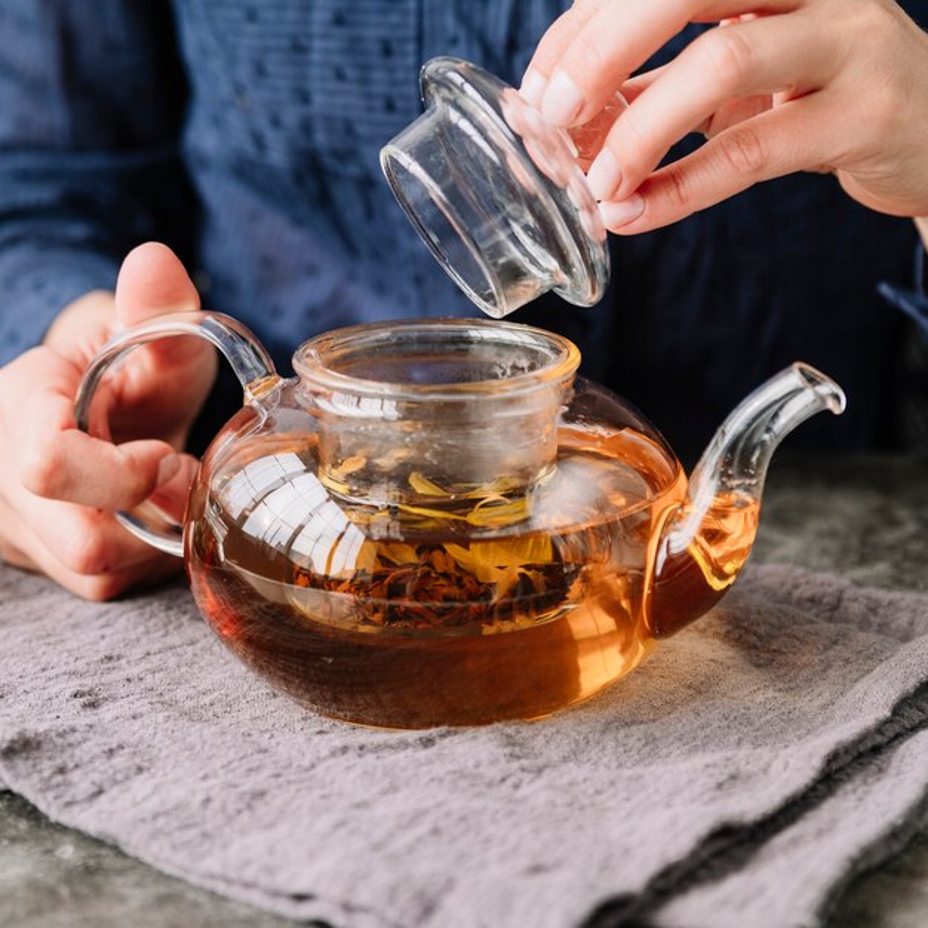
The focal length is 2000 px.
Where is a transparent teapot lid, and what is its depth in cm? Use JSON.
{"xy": [497, 191], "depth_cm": 50.2}
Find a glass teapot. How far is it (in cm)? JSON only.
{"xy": [451, 515], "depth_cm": 49.4}
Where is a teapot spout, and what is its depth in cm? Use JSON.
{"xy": [728, 497], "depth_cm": 52.7}
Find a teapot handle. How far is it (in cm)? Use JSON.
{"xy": [169, 328], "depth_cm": 54.3}
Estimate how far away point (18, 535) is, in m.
0.633
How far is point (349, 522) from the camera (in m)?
0.498
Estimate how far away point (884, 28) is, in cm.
53.0
